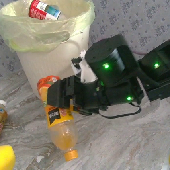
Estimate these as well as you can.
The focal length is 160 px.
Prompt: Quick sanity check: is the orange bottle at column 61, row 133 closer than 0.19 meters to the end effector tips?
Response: No

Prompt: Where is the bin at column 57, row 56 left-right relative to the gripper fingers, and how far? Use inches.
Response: That's 3.7 inches left.

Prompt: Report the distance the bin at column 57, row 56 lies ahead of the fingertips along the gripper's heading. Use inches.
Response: 14.7 inches.

